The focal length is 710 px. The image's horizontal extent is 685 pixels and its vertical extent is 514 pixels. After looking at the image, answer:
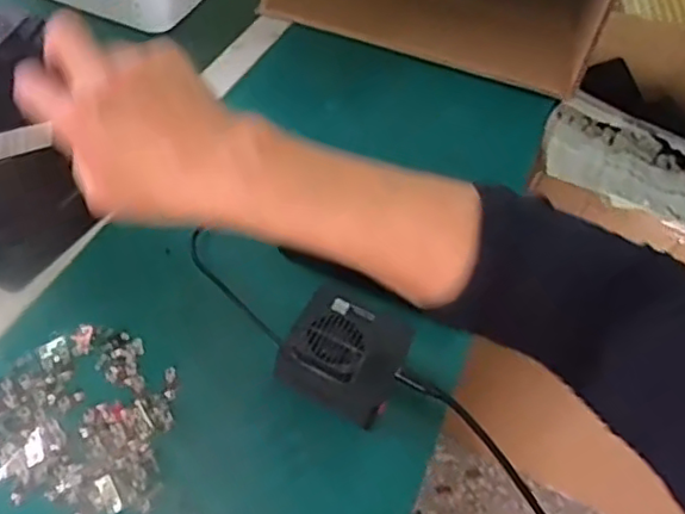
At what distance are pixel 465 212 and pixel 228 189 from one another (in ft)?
0.369

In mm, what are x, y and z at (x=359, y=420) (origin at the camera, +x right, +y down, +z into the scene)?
(9, 108, 500)

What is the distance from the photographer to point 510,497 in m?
1.266

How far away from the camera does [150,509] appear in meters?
0.447

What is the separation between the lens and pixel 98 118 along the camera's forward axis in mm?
339

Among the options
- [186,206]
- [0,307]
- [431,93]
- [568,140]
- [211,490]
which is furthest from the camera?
[568,140]

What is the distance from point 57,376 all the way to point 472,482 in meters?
0.927

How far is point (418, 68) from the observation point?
765mm

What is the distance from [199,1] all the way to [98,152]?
53.0cm

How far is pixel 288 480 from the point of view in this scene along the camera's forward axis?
1.558 feet

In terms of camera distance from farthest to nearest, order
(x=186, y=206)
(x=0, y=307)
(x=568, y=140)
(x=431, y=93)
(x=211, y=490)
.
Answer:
1. (x=568, y=140)
2. (x=431, y=93)
3. (x=0, y=307)
4. (x=211, y=490)
5. (x=186, y=206)

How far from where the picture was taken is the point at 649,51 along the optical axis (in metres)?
1.258

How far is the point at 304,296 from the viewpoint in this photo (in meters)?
0.531

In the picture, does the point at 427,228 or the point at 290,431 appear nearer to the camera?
the point at 427,228

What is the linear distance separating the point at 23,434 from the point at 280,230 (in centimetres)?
24.0

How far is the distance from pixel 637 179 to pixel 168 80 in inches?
40.74

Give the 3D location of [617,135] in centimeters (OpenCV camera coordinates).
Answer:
(46.6, -21.2, 124.0)

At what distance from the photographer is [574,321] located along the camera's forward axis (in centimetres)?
34.3

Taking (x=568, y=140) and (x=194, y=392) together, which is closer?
(x=194, y=392)

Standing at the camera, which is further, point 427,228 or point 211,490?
point 211,490

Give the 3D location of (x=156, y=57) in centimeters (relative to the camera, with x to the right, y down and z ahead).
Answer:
(-9.5, -10.2, 35.0)

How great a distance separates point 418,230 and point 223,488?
9.02 inches

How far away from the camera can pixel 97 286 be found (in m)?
0.528
